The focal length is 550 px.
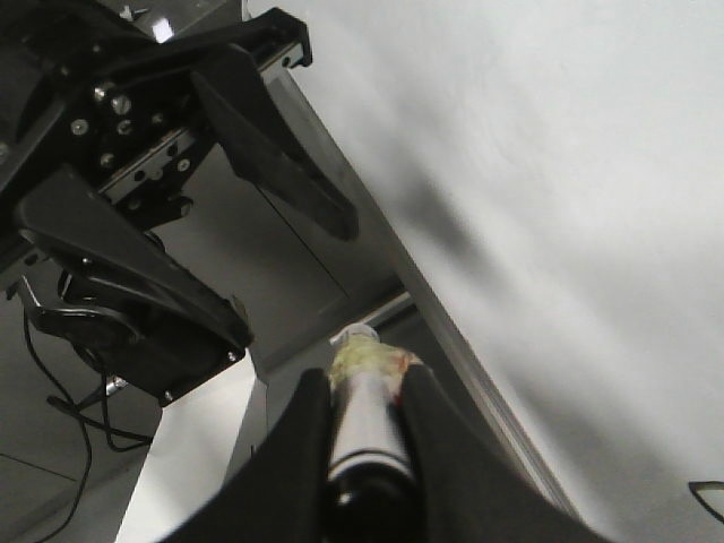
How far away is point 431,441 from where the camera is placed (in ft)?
0.27

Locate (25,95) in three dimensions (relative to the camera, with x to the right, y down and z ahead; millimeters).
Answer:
(-105, -51, 172)

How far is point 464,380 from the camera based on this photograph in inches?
12.40

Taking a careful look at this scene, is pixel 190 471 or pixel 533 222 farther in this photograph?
pixel 190 471

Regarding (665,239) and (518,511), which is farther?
(665,239)

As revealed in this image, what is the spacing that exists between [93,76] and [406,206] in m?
0.22

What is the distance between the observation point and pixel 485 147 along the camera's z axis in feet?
0.89

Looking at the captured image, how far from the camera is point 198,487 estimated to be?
467 millimetres

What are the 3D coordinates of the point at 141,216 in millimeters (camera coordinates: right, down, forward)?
(-92, -18, 228)

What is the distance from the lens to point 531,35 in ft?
0.75

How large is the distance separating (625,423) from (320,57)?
1.247 ft

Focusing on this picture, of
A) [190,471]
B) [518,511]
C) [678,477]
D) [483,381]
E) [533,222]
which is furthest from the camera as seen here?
[190,471]

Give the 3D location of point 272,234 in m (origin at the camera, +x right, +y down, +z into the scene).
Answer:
(-0.200, -0.053, 1.173)

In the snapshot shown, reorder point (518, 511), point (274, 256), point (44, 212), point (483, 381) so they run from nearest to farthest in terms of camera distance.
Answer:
point (518, 511) → point (44, 212) → point (483, 381) → point (274, 256)

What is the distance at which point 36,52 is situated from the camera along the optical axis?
172 mm

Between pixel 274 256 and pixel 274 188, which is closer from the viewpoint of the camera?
pixel 274 188

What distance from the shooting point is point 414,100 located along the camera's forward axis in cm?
33.2

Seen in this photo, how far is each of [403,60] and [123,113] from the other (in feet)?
0.64

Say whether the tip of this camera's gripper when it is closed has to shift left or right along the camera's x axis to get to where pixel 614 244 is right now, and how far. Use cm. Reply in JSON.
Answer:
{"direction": "right", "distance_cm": 9.1}

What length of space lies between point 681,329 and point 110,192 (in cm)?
20.3

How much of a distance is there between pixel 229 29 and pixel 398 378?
0.15 m

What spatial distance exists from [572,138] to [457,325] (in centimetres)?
14.1

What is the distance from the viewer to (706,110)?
0.17 metres

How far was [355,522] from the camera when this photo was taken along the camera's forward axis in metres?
0.07

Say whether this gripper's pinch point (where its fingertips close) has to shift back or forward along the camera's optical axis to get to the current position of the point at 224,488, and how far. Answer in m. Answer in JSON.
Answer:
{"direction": "back", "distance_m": 0.043}

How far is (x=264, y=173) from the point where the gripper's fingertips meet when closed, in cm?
11.2

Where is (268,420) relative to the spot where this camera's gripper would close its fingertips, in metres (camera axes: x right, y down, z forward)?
(-0.092, 0.118, 0.403)
